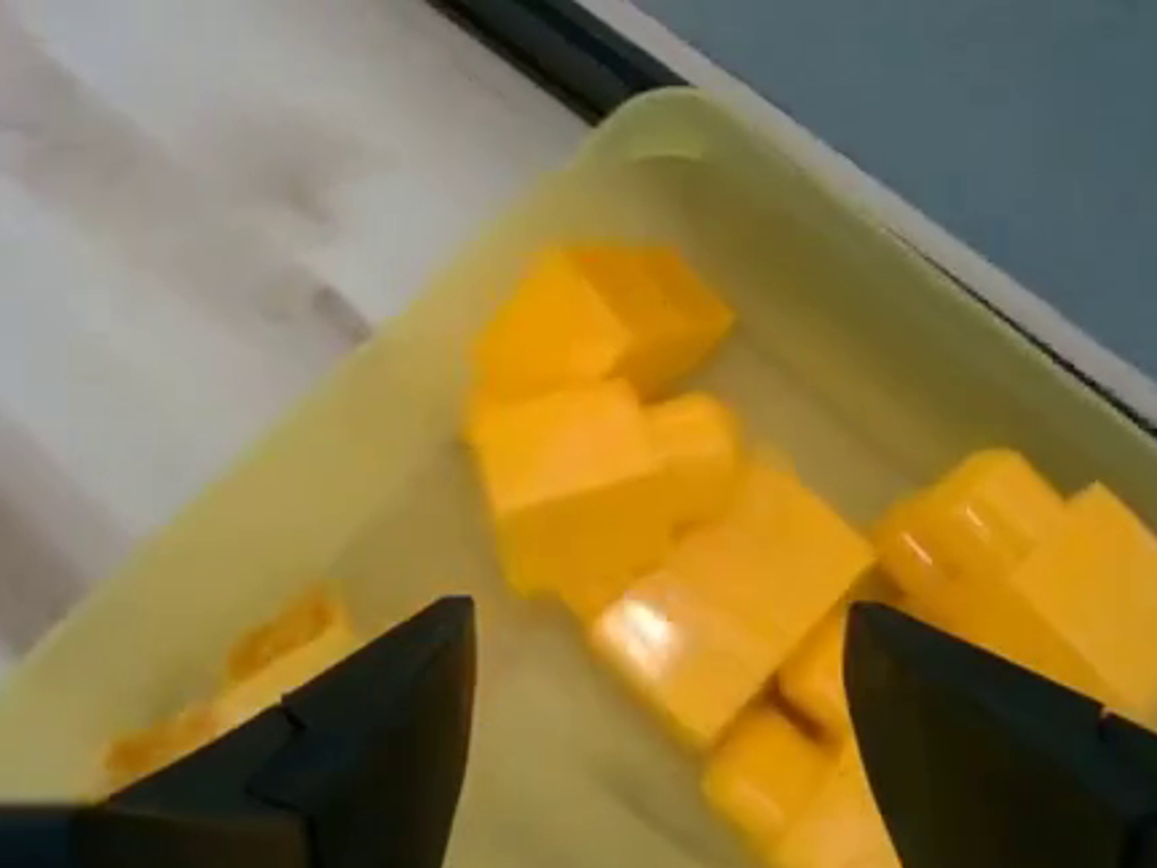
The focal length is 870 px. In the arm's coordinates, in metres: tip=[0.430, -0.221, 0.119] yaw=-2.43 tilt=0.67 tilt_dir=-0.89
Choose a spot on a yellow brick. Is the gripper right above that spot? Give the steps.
Yellow brick: pixel (769, 764)
Where the gripper would land: (608, 700)
Offset right in the image ~ 0.036 m
Offset up in the image ~ -0.015 m
Image right, in the arm's axes = (cos(yaw), sin(yaw)) = (cos(-2.43), sin(-2.43)) = (-0.757, -0.653)
Image up, in the arm's axes = (-sin(yaw), cos(yaw)) = (0.653, -0.757)
Move = offset right * image right + offset up * image up = 0.036 * (-0.757, -0.653) + (-0.015) * (0.653, -0.757) = (-0.037, -0.012) m
New position = tip + move = (0.430, -0.221) + (-0.037, -0.012) = (0.393, -0.233) m
Distance to move = sqrt((-0.037)**2 + (-0.012)**2) = 0.039 m
Lined up (within 0.02 m)? 0.039 >= 0.02, so no
